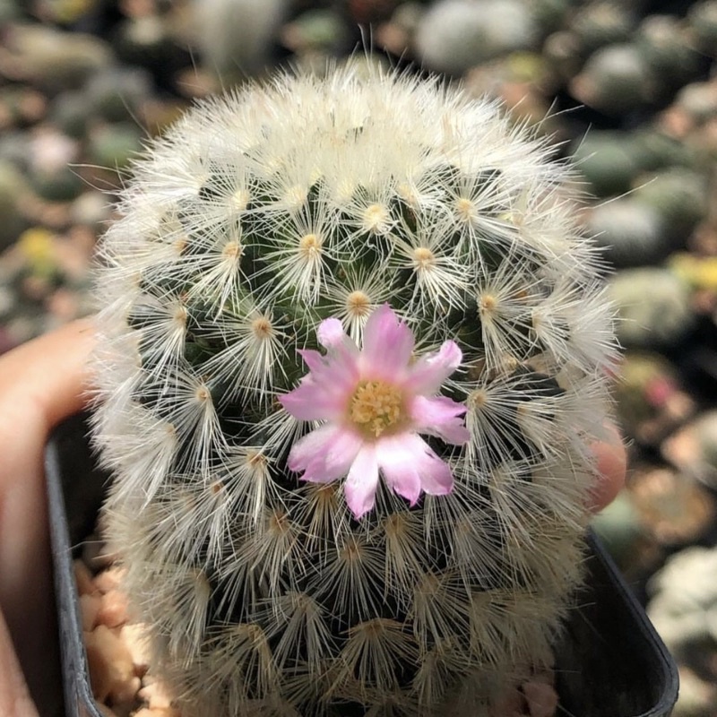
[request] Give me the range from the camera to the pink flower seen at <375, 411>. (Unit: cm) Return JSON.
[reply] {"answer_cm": 12.4}
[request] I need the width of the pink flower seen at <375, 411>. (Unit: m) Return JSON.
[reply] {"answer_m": 0.018}
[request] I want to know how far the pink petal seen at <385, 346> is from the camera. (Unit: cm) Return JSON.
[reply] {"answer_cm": 12.3}
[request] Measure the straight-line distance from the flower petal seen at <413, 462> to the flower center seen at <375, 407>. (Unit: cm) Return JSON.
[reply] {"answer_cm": 0.7}
